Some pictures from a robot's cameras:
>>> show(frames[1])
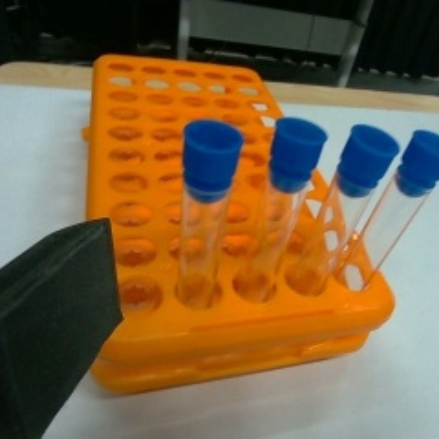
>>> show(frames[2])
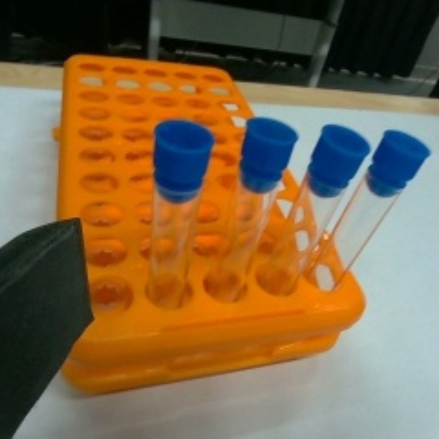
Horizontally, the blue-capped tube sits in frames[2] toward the right.
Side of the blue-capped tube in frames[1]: right.
